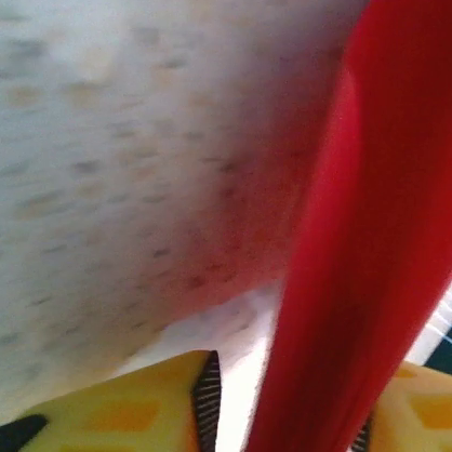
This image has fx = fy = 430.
Question: How big is the gap between the gripper tips and the red paper @ (404, 199)? Report lengths in cm.
Answer: 4.6 cm

